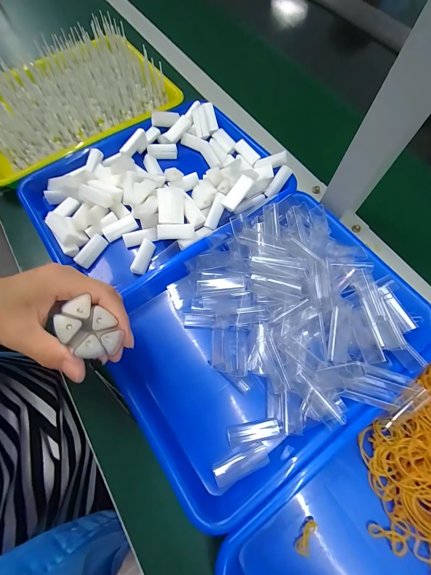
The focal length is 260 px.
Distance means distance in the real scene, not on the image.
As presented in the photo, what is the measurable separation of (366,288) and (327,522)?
0.234 m

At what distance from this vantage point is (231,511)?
0.225 metres

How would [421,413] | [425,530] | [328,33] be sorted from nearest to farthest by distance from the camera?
1. [425,530]
2. [421,413]
3. [328,33]

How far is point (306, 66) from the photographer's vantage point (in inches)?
45.09

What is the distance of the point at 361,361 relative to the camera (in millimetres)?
259

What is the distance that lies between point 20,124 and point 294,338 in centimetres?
51.4

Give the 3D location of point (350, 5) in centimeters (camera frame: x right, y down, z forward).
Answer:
(46.0, -96.0, 87.0)

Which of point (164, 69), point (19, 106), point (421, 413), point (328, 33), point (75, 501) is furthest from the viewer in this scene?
point (328, 33)

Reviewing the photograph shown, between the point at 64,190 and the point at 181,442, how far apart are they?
1.164 feet

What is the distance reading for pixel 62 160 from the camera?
367mm

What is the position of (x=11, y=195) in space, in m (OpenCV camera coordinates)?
(-0.313, -0.140, 0.391)

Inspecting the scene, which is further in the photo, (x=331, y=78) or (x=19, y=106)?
(x=331, y=78)

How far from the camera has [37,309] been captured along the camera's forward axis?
0.638ft

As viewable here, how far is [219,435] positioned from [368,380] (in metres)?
0.163

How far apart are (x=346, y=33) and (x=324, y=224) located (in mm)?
1190

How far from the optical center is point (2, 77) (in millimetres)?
405

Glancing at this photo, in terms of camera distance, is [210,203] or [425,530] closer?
[425,530]

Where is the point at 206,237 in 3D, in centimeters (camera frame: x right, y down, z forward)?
(-1.2, -6.3, 32.2)

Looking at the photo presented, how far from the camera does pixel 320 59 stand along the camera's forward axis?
3.681 ft

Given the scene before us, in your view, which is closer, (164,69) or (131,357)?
(131,357)

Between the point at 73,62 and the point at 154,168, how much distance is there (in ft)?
0.721

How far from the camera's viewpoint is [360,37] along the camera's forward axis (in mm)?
1022

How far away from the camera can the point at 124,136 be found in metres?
0.391
